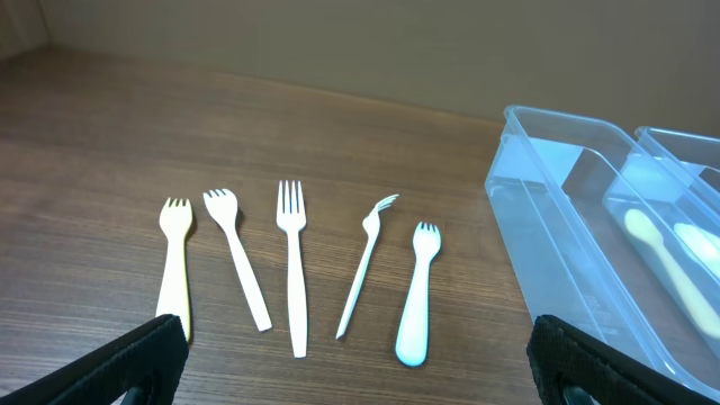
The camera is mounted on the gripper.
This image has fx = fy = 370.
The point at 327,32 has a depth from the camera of 547 mm.
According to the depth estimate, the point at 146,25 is 563 mm from the camera.
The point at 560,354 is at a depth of 81 mm.
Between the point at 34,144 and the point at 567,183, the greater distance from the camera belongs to the point at 567,183.
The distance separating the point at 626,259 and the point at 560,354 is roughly 381 mm.
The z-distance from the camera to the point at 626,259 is 380 mm.
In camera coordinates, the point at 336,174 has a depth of 419 mm.
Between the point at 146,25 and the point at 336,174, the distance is 418 mm.
